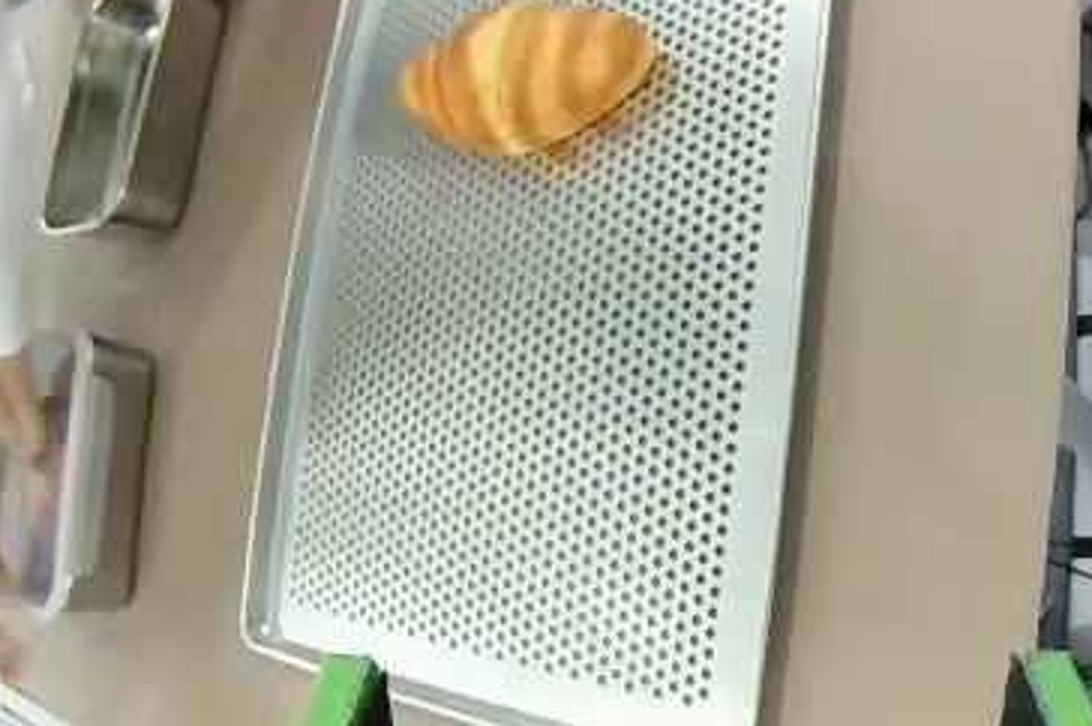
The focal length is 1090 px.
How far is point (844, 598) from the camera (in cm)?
39.8
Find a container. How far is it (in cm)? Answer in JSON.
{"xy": [79, 484], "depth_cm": 57.7}
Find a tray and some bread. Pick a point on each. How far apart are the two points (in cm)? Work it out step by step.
Tray: pixel (547, 442), depth ≈ 47.5 cm
Bread: pixel (520, 76), depth ≈ 46.1 cm
Offset in the image plane ≈ 16.1 cm
Depth offset = 47.5 - 46.1 = 1.4 cm
Straight-line distance = √(offset in the image plane² + depth offset²) = √(16.1² + 1.4²) = 16.2 cm
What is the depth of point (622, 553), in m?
0.45
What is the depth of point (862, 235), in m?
0.42
